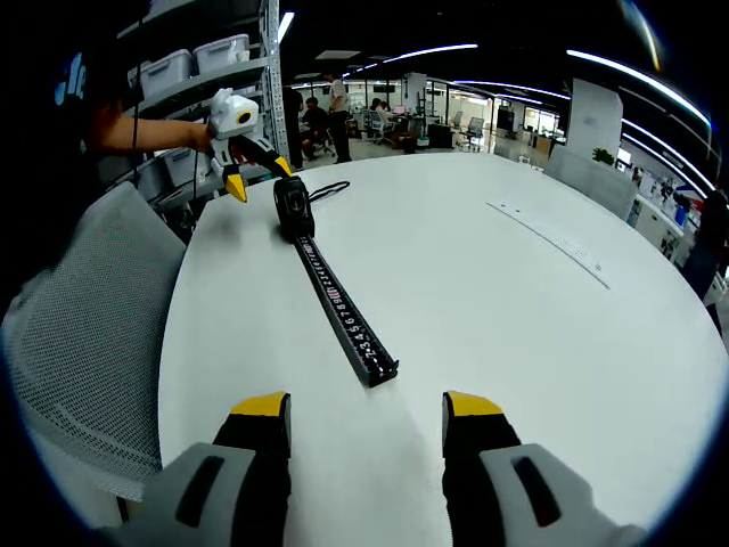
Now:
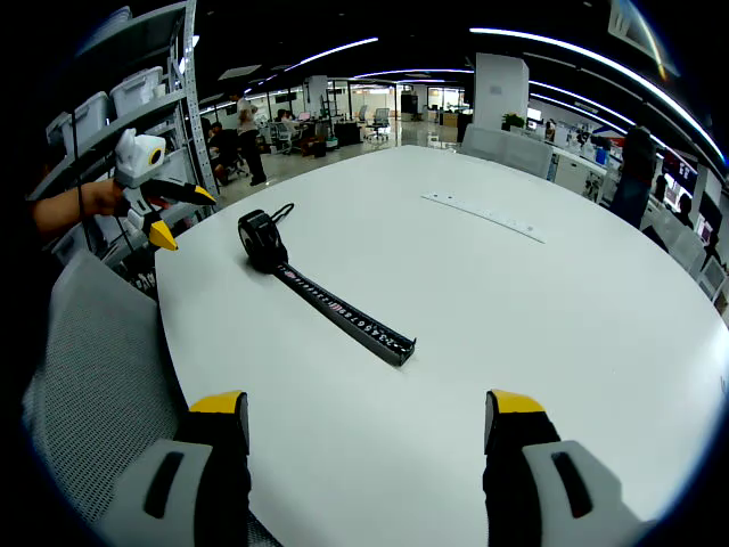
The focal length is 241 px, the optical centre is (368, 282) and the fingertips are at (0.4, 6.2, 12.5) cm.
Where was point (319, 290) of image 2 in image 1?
[327, 271]
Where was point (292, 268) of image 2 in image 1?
[313, 243]
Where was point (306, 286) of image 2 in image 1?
[317, 264]
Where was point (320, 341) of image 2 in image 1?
[305, 328]
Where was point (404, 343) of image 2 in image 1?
[385, 361]
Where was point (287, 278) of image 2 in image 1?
[303, 251]
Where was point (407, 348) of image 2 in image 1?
[386, 369]
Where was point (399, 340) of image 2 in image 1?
[381, 355]
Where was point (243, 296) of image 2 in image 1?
[256, 260]
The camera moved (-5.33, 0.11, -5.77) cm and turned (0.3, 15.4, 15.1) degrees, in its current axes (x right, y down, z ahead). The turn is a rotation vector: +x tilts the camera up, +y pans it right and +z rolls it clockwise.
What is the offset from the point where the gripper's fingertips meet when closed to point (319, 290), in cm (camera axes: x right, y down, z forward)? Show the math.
Match in image 1: (327, 271)
Lens distortion: small
Corrected for the turn = (327, 271) rotated by (-0.3, -15.4, -15.1) degrees = (255, 292)
Shift in x = 255 - 319 = -64 px
Pixels from centre = 255 - 368 = -113 px
Depth = (focal length · move right - pixels from centre · move ahead) / shift = (241 · (-5.33) - (-113) · (-5.77)) / (-64) = (-1284.53 - 652.01) / (-64) = -1936.54 / (-64) = 30.3 cm
Right of the camera ≈ -6.3 cm
Down from the camera ≈ 1.0 cm
Offset = (right, down, depth) - fingertips = (-6.3, 1.0, 30.3) - (0.4, 6.2, 12.5) = (-6.7, -5.2, 17.8) cm
Is that point where the fingertips would close? no
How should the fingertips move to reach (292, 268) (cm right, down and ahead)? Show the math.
Match in image 1: (313, 243)
Lens distortion: small
Corrected for the turn = (313, 243) rotated by (-0.3, -15.4, -15.1) degrees = (230, 267)
Shift in x = 230 - 292 = -62 px
Pixels from centre = 230 - 368 = -138 px
Depth = (focal length · move right - pixels from centre · move ahead) / shift = (241 · (-5.33) - (-138) · (-5.77)) / (-62) = (-1284.53 - 796.26) / (-62) = -2080.79 / (-62) = 33.6 cm
Right of the camera ≈ -11.0 cm
Down from the camera ≈ -2.0 cm
Offset = (right, down, depth) - fingertips = (-11.0, -2.0, 33.6) - (0.4, 6.2, 12.5) = (-11.4, -8.2, 21.1) cm
Is that point where the fingertips would close? no
